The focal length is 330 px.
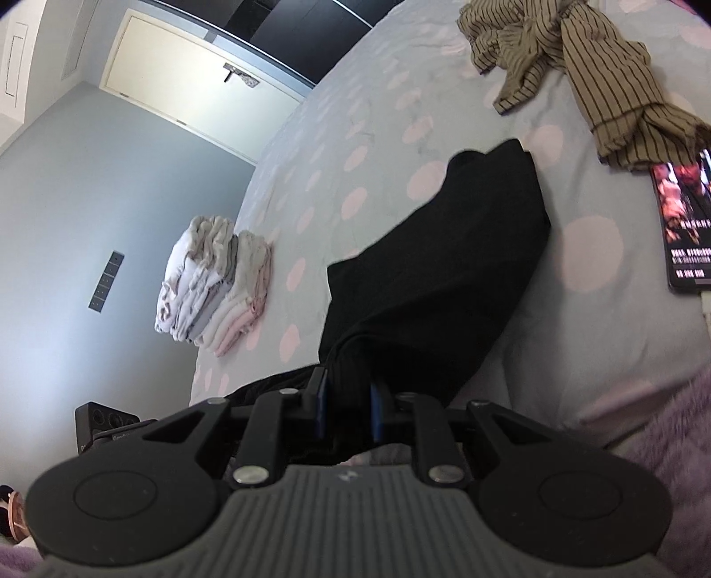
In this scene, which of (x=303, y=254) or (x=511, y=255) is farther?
(x=303, y=254)

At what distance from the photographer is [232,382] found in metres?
0.764

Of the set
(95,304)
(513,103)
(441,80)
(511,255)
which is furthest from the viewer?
(95,304)

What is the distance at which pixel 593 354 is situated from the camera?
0.668ft

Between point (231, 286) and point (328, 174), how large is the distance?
0.349 m

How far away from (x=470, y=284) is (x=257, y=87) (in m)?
2.764

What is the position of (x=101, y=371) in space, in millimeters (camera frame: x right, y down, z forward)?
(-1384, 407, 1445)

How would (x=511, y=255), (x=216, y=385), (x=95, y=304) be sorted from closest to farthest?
(x=511, y=255), (x=216, y=385), (x=95, y=304)

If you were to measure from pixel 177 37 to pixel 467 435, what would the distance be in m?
3.020

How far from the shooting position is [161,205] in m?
2.071

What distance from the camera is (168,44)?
177.4cm

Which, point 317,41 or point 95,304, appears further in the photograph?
point 317,41

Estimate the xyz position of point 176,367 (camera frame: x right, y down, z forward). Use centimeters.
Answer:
(-103.9, 40.9, 176.7)

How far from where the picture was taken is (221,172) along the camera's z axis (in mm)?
2550

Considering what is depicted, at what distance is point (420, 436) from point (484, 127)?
452mm

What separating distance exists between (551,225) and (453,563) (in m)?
0.305

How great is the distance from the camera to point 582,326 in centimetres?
21.8

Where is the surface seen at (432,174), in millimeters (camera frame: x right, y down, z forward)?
(118, -179, 448)

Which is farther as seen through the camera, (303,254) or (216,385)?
(216,385)

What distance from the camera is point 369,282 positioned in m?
0.425

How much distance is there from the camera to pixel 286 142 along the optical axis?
1.374m

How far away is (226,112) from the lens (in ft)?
7.859

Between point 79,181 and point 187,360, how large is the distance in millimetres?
1532
